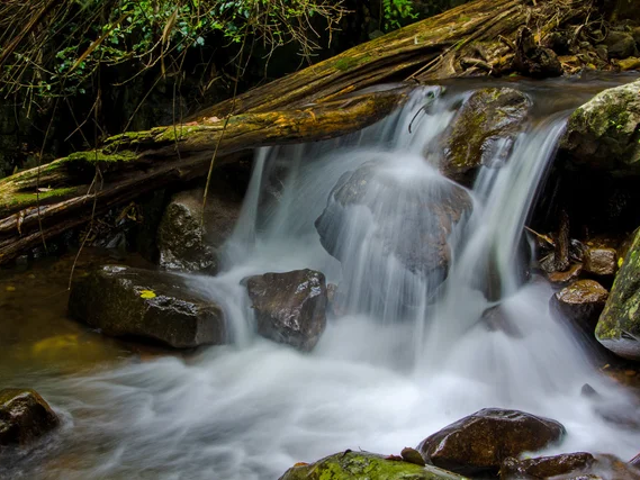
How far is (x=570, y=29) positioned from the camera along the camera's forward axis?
771cm

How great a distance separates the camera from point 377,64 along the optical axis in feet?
23.1

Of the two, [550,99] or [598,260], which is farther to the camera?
[550,99]

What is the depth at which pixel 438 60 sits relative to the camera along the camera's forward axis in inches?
289

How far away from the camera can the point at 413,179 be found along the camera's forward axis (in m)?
5.80

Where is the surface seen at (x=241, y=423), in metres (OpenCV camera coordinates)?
(-0.55, 1.28, 4.25)

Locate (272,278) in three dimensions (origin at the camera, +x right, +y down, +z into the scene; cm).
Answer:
(-44, 35, 561)

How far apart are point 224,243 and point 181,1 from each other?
4.24 m

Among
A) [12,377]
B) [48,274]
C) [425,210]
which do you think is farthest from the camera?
[48,274]

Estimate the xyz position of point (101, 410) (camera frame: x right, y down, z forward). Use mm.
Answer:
(-1542, 1208, 4295)

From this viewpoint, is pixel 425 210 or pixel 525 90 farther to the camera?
pixel 525 90

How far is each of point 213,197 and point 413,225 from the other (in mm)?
2349

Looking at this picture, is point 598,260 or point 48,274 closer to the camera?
point 598,260

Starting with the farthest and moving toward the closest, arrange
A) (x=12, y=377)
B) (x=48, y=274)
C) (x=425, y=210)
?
(x=48, y=274) > (x=425, y=210) > (x=12, y=377)

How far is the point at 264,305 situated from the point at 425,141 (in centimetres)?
243

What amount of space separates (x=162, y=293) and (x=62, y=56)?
9.98ft

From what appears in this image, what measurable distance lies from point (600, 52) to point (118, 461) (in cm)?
710

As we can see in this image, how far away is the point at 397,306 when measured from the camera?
531cm

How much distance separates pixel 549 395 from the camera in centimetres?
439

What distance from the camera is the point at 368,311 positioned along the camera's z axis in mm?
5421

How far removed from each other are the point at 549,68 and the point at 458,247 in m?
2.90

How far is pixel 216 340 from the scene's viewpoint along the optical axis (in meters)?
5.19

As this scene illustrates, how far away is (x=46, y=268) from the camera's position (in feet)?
21.6
